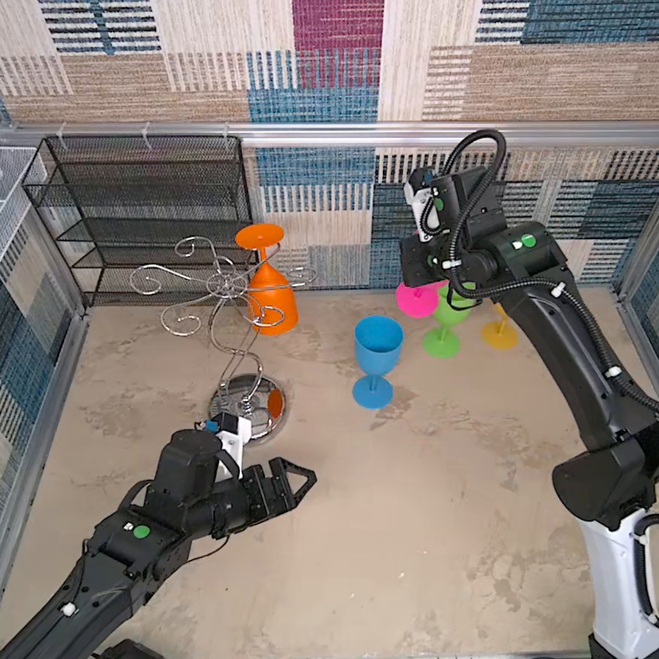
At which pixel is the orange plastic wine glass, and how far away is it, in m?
(273, 305), 0.936 m
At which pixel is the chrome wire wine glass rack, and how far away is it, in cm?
(229, 290), 79.7 cm
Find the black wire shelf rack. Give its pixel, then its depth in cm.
(133, 219), 112.2 cm
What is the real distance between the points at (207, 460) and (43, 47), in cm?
69.2
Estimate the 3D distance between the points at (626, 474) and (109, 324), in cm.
102.4
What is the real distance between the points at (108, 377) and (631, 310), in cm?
112.2
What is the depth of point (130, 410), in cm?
105.2
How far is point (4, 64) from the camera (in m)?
0.88
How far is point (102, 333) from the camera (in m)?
1.19
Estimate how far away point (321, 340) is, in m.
1.16
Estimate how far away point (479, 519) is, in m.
0.92
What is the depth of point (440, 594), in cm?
84.2
